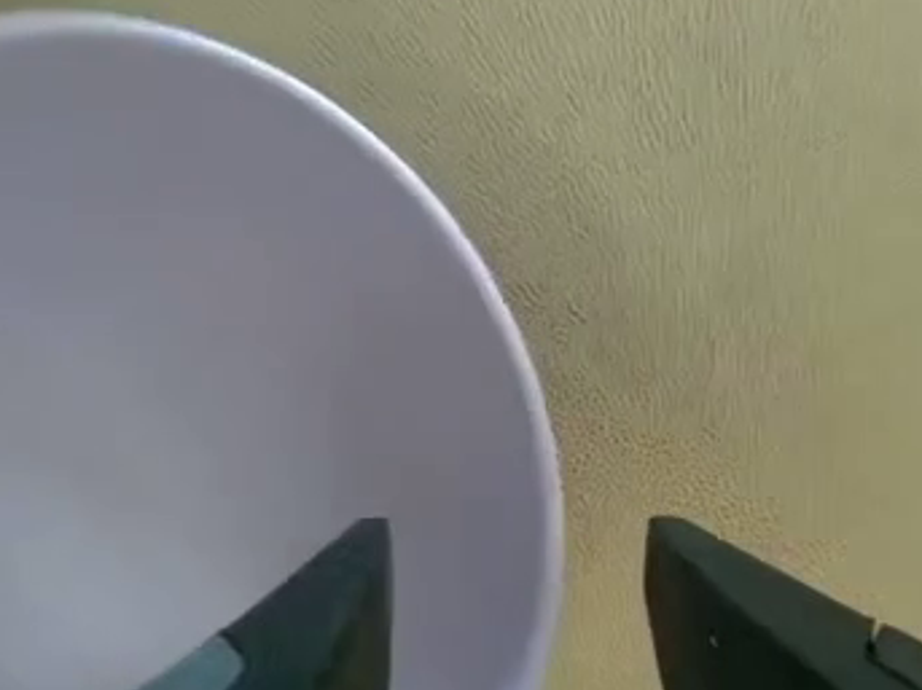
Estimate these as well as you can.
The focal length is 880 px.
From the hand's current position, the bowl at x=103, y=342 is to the left.
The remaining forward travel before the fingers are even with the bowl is 6.5 cm.
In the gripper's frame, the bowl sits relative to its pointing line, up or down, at 1.0 cm up.
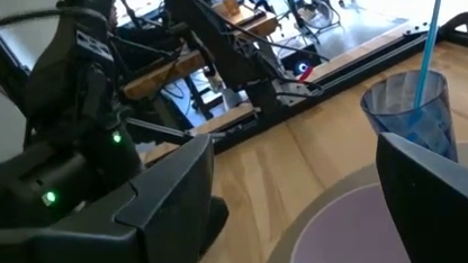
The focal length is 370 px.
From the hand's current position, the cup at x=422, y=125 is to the right.
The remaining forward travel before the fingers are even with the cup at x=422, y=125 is 22.1 cm.
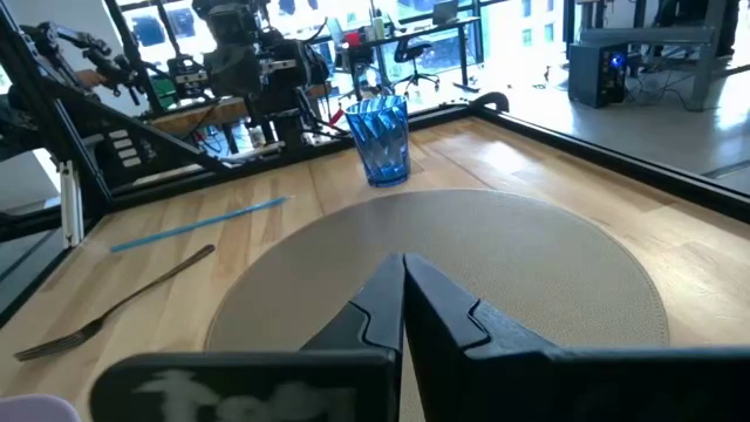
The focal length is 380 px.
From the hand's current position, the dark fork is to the left.
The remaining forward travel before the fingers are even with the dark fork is 19.5 cm.
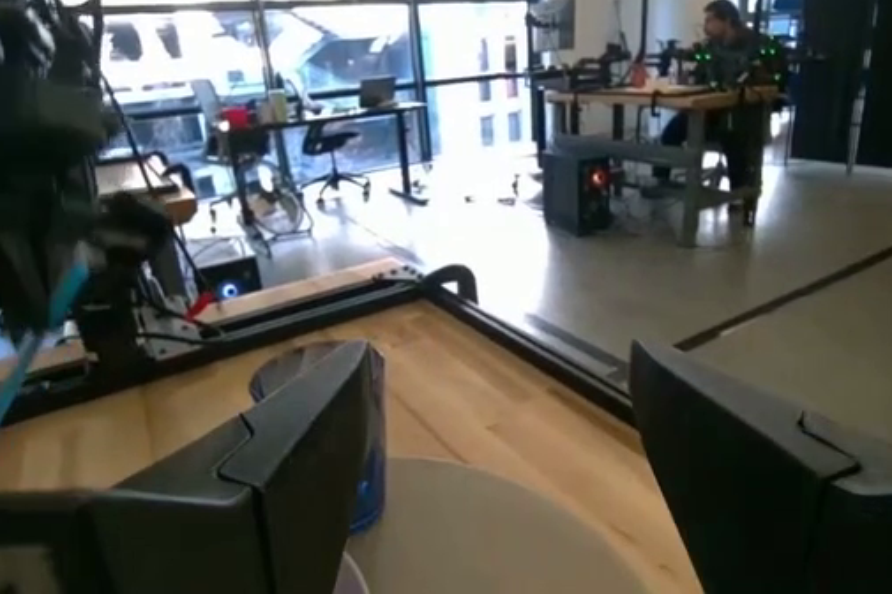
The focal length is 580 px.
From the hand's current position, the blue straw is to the left.
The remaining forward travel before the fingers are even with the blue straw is 20.6 cm.
